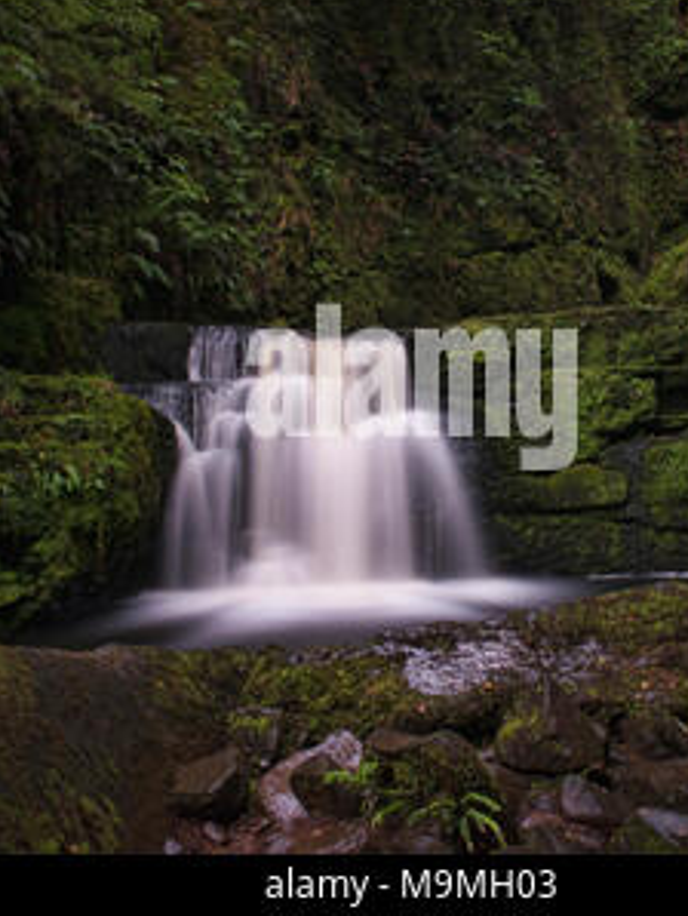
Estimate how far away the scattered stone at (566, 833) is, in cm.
190.2
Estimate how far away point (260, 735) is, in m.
2.449
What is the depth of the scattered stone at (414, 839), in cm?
184.5
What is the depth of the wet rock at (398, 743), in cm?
226.2
